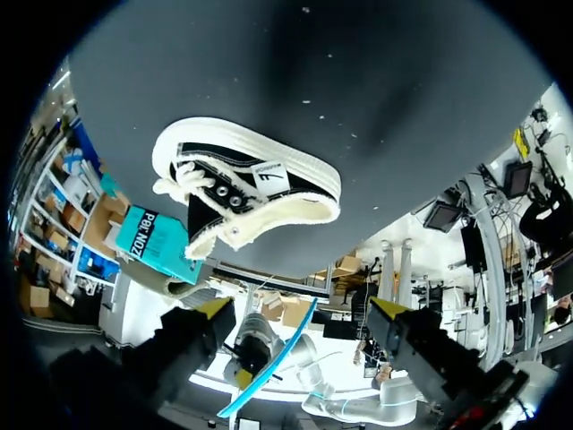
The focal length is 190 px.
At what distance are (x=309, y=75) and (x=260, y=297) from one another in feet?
5.509

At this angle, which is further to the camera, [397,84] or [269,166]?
[269,166]

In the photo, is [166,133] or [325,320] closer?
[166,133]

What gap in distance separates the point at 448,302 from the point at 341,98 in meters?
4.771

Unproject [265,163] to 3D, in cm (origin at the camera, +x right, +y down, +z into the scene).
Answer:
(-3.4, -6.7, 18.3)

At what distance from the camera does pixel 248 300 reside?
1.319m

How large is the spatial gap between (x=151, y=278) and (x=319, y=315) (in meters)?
2.602

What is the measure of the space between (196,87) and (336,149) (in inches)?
6.87

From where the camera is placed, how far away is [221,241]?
55.1cm

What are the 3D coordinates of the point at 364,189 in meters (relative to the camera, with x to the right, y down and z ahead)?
(0.091, -0.054, 0.245)

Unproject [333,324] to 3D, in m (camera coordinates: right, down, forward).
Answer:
(0.588, 1.625, 2.860)

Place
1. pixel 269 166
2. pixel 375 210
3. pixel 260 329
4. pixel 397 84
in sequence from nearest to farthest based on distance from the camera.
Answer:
1. pixel 397 84
2. pixel 269 166
3. pixel 375 210
4. pixel 260 329

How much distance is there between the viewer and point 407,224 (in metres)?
1.594

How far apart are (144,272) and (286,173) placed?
83.28 inches

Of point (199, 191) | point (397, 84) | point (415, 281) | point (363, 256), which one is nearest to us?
point (397, 84)

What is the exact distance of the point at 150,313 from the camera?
2534mm

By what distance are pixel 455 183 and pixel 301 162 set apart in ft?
0.700

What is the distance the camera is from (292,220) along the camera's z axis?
9.91 inches

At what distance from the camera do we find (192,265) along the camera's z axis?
2.054 ft

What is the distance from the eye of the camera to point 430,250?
1.954m

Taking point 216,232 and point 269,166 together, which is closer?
point 216,232

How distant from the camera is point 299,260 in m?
0.572

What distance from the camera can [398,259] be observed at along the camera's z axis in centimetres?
206.7
